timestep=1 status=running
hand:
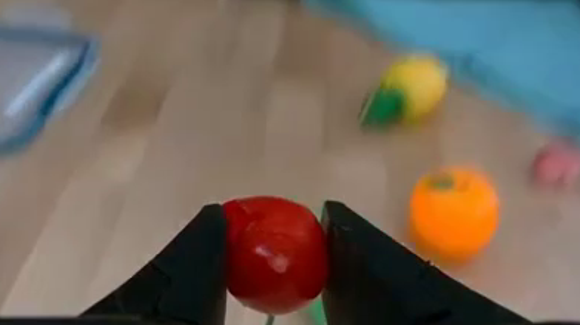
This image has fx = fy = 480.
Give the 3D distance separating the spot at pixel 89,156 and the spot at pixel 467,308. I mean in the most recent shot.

34.1 cm

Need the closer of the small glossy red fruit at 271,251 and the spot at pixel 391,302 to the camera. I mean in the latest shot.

the spot at pixel 391,302

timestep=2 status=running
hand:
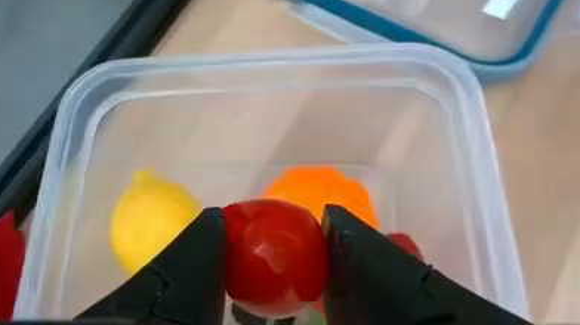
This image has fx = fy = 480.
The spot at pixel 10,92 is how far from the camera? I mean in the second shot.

95.7 cm

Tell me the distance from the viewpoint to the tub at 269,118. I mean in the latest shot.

26.1 cm

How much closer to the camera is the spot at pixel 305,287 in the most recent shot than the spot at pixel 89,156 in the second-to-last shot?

26.5 cm

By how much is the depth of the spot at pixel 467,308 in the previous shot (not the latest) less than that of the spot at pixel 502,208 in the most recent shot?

10.1 cm

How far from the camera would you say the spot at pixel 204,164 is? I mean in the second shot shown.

25.1 cm

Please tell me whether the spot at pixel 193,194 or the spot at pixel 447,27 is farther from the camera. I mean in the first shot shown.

the spot at pixel 447,27

